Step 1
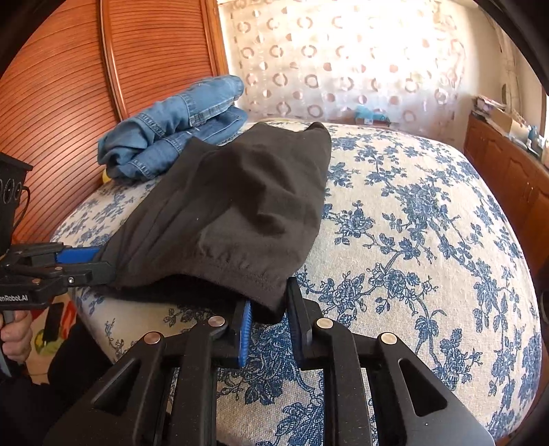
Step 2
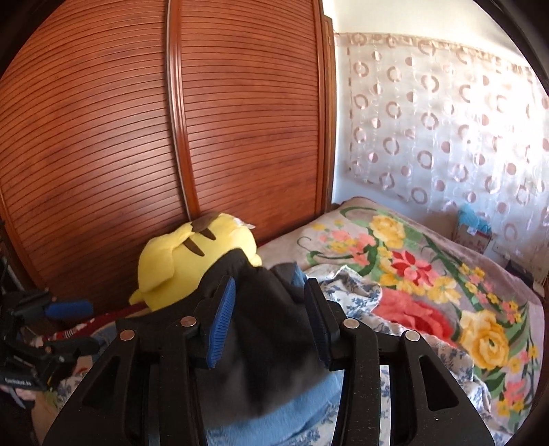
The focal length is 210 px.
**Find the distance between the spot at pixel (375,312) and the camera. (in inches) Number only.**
22.2

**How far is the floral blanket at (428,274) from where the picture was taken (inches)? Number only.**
26.6

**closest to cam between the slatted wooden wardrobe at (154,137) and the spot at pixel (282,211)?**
slatted wooden wardrobe at (154,137)

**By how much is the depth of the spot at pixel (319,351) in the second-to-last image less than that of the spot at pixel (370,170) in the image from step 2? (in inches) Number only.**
64.9

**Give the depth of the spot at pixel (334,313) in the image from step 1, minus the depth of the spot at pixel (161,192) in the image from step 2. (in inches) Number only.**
-20.0

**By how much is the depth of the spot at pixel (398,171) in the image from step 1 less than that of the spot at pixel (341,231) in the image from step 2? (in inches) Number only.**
27.5

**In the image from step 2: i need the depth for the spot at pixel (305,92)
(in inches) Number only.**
31.1

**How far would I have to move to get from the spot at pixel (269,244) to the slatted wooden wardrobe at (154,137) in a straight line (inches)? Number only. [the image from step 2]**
22.7

